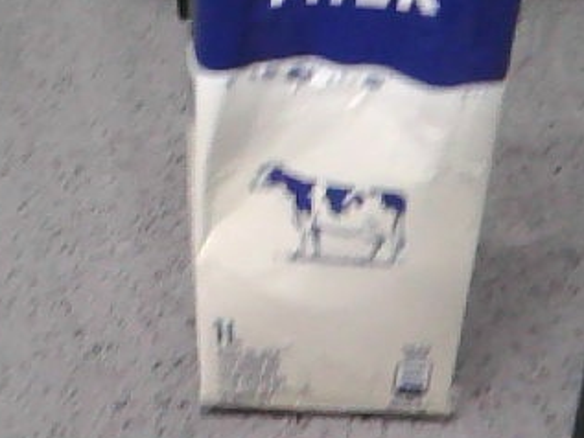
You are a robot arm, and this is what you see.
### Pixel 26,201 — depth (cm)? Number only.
35.2

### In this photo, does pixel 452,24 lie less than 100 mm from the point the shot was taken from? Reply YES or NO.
NO

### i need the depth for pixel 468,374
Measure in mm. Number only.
279

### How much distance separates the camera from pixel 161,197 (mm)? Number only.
352

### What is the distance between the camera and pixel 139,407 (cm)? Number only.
27.1

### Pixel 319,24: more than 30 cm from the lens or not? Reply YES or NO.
NO

